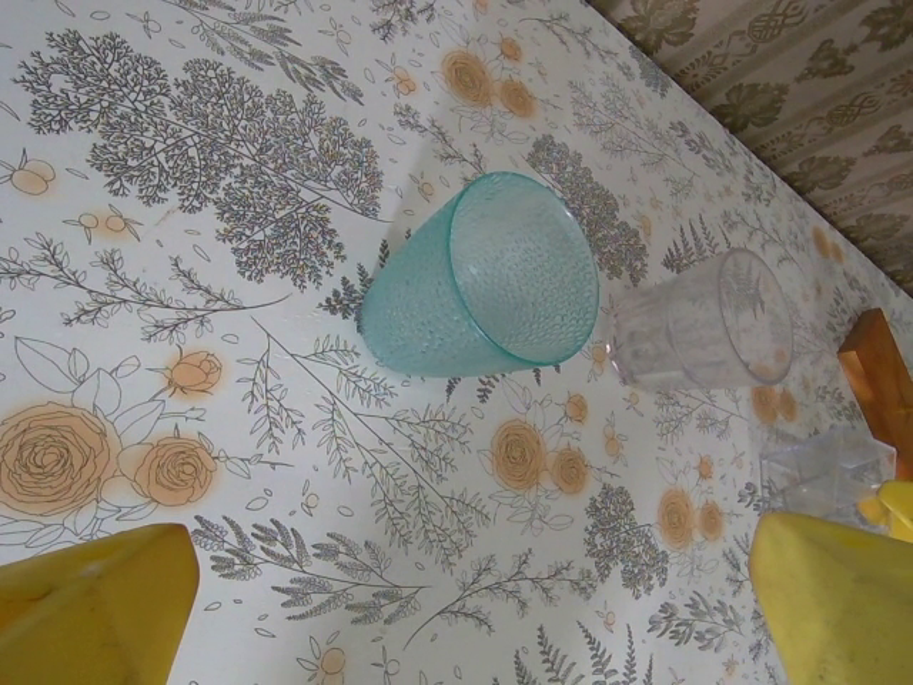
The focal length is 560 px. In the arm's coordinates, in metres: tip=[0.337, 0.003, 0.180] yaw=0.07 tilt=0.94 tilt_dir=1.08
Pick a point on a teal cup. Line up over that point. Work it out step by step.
Teal cup: pixel (478, 278)
Where the gripper would land: (232, 531)
Gap right in the picture ≈ 0.099 m
Gap up in the picture ≈ 0.119 m
Picture right, in the arm's axes = (cos(yaw), sin(yaw)) = (cos(0.07), sin(0.07)) = (0.998, 0.070)
Picture up, in the arm's axes = (-sin(yaw), cos(yaw)) = (-0.070, 0.998)
Move = gap right · picture right + gap up · picture up = 0.099 · (0.998, 0.070) + 0.119 · (-0.070, 0.998) = (0.090, 0.126) m
Goal = tip + move = (0.337, 0.003) + (0.090, 0.126) = (0.427, 0.129) m
Length of the move = √(0.090² + 0.126²) = 0.155 m
Lined up before the move (within 0.02 m)? 0.155 ≥ 0.02, so no
